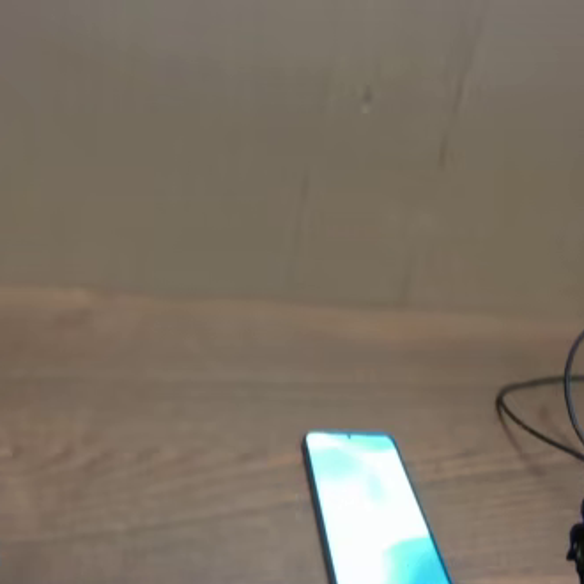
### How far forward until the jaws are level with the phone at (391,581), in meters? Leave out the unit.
0.174

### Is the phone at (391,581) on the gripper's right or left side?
right

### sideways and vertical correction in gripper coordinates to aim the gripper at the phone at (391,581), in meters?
0.076 right, 0.226 down

